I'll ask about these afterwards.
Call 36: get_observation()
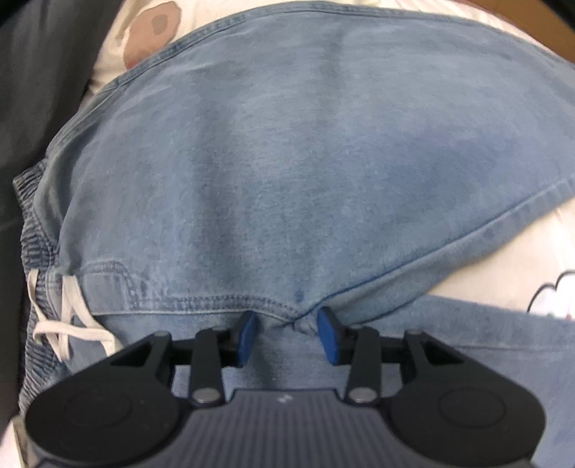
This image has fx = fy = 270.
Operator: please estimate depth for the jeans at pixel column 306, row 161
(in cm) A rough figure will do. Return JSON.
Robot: {"result_cm": 16}
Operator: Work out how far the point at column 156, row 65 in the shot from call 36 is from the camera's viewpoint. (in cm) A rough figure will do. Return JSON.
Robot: {"result_cm": 19}
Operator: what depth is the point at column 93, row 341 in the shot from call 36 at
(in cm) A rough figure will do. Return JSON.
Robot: {"result_cm": 17}
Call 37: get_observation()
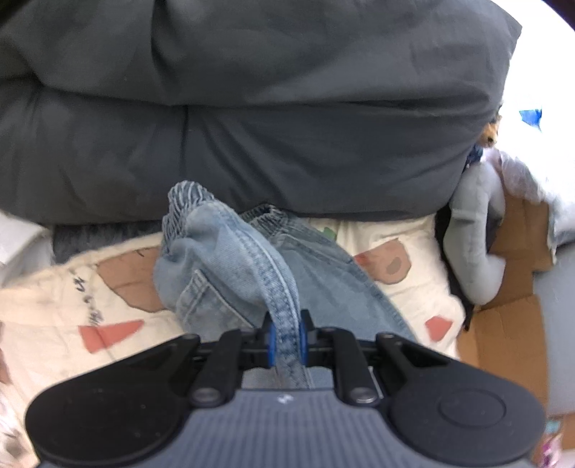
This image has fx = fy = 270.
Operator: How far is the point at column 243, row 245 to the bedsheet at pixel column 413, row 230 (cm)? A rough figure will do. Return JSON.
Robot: {"result_cm": 41}
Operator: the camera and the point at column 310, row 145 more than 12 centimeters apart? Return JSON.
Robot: {"result": true}
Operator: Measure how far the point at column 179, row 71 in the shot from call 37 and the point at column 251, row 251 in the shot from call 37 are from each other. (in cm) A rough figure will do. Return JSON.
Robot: {"result_cm": 17}
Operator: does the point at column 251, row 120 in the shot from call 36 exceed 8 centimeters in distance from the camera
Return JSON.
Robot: {"result": true}
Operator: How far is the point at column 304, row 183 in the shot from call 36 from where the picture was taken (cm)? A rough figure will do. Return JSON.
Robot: {"result_cm": 16}
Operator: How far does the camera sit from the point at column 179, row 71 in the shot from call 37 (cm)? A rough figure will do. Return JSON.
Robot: {"result_cm": 17}
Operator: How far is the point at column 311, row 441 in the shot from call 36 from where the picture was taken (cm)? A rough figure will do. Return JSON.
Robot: {"result_cm": 4}
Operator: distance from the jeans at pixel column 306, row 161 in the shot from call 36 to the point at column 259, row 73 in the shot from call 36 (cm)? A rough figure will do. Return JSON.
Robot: {"result_cm": 9}
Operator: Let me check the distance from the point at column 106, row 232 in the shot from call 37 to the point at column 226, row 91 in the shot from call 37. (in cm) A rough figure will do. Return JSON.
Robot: {"result_cm": 26}
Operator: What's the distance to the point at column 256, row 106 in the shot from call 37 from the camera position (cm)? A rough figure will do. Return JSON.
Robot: {"result_cm": 23}
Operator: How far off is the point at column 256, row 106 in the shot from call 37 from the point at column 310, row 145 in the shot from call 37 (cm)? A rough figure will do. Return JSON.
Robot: {"result_cm": 8}
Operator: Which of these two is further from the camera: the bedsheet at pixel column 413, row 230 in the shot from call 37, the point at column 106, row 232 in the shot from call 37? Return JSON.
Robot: {"result": "bedsheet at pixel column 413, row 230 in the shot from call 37"}
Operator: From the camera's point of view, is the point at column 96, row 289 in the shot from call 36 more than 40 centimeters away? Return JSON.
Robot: {"result": false}
